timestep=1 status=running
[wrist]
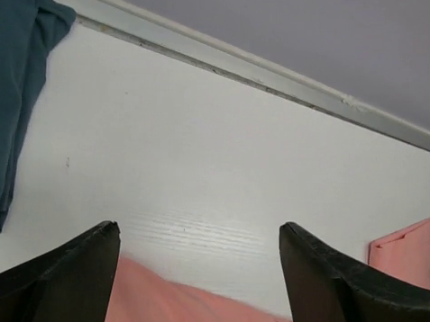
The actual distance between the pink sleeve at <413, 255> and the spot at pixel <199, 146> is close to 37cm.
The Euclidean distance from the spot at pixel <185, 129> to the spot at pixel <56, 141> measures 12cm.
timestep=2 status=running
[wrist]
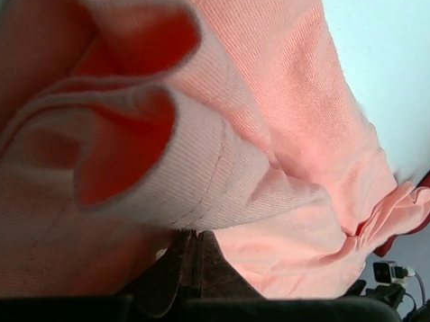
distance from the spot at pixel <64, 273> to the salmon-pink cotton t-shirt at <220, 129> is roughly 7cm
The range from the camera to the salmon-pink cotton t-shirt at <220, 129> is 10cm.
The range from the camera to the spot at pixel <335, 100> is 16cm.
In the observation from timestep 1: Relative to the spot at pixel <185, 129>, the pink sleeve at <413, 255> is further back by 14cm.
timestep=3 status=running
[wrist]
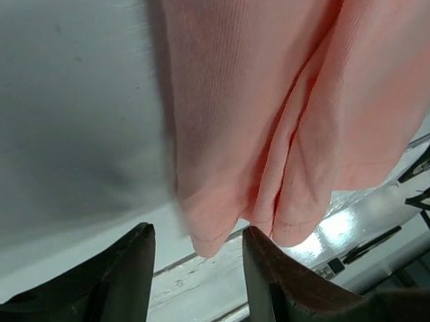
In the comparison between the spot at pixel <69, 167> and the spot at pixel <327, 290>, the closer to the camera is the spot at pixel <327, 290>.
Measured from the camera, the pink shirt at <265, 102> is 12cm away.
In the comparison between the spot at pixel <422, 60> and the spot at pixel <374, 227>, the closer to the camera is the spot at pixel <422, 60>.
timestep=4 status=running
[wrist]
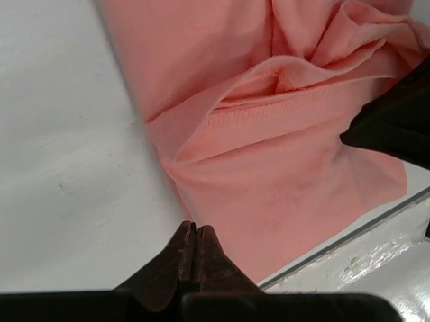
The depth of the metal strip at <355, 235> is 36cm.
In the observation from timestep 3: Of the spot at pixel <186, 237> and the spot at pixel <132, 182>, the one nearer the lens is the spot at pixel <132, 182>.
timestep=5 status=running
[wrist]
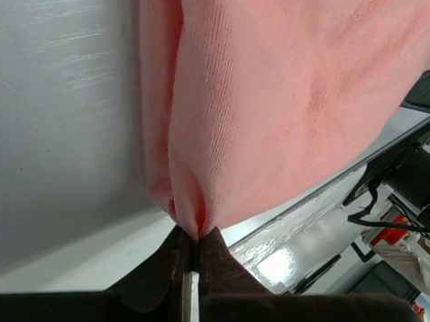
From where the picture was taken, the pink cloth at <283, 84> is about 12cm away.
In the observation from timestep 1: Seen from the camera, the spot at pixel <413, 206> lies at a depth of 51cm.
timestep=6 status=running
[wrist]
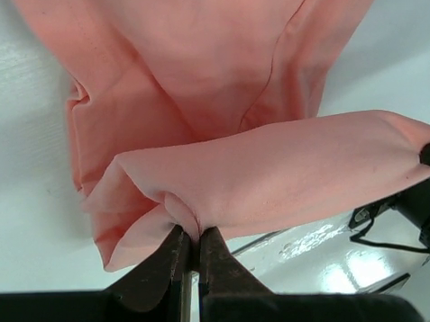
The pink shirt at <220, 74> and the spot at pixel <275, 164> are 9cm apart.
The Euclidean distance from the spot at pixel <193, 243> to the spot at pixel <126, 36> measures 12cm.
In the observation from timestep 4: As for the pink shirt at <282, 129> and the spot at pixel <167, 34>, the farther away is the pink shirt at <282, 129>.
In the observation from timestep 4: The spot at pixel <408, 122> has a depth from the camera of 21cm.
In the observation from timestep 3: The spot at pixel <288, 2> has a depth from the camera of 9cm.
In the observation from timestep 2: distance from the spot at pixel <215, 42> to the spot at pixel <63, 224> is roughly 7cm
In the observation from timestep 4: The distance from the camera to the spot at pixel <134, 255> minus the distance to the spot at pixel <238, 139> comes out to 4cm.
